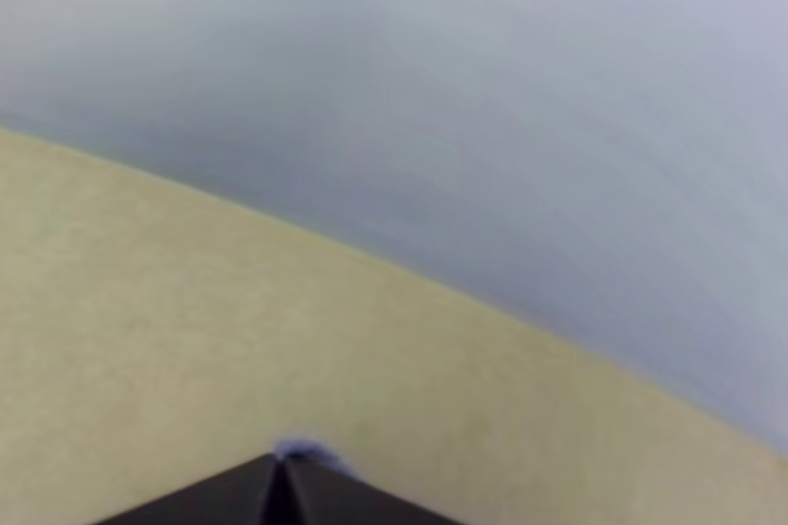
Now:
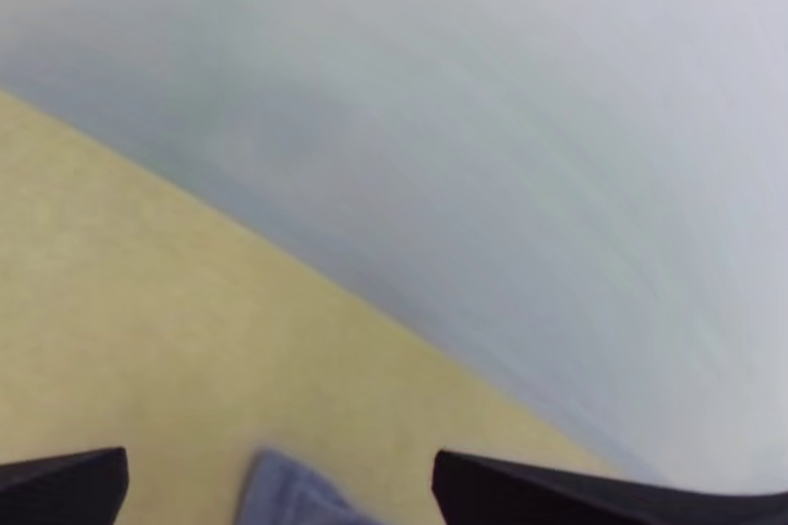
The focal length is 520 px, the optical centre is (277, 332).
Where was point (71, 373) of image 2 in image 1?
[52, 376]
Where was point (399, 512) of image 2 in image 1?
[475, 511]
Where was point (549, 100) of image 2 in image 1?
out of view
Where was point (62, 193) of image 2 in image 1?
[49, 203]
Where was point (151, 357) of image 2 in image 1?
[143, 351]
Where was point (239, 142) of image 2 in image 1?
[244, 134]
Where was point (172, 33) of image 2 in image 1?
[147, 37]
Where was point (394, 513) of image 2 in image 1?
[469, 513]
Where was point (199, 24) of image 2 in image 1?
[169, 20]
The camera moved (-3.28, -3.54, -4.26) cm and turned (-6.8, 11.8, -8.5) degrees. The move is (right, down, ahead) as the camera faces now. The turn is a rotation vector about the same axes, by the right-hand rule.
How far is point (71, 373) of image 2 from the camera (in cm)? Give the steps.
Same point in image 1: (52, 376)
Lens distortion: too large to triangulate
Depth by eye: about 19.7 cm
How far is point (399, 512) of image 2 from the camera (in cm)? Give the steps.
Same point in image 1: (475, 511)
Lens distortion: too large to triangulate
Depth by eye: about 24.0 cm
